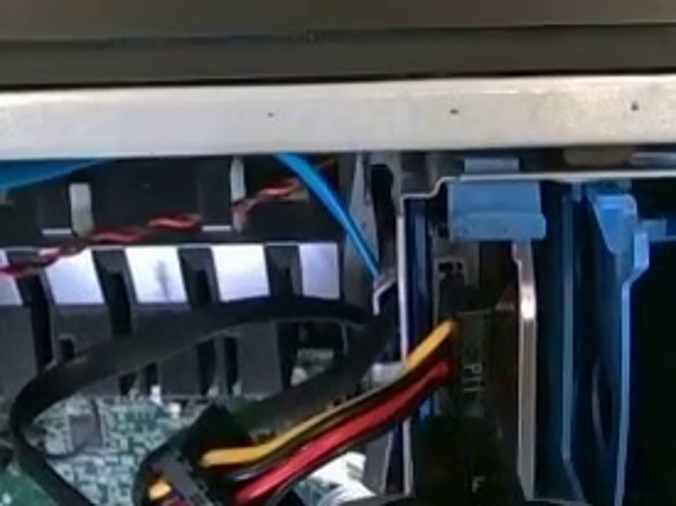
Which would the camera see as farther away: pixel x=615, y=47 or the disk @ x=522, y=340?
disk @ x=522, y=340
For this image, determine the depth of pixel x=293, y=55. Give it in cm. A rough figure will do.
15
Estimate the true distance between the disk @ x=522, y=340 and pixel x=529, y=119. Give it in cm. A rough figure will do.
5
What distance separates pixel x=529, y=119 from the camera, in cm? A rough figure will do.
15
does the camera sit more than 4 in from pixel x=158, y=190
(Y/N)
Y
